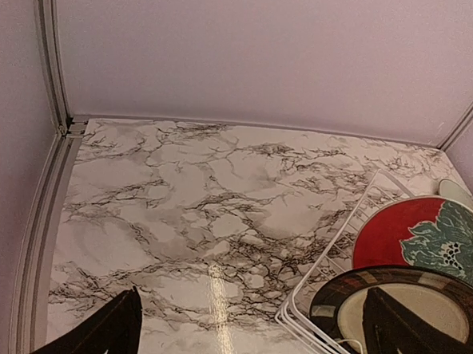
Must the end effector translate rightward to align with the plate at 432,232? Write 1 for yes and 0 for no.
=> 1
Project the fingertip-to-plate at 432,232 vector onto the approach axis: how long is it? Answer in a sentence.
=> The approach-axis offset between the TCP and the plate at 432,232 is 17.4 centimetres.
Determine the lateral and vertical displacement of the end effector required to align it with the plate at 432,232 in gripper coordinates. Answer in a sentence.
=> To center the plate at 432,232 on the tool axis, the gripper moves 24.6 centimetres to the right and 11.6 centimetres down.
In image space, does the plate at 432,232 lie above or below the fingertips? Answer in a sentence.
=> In the 2D image, the plate at 432,232 is above the fingertips.
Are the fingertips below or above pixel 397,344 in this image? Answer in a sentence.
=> In the image, the fingertips are above pixel 397,344.
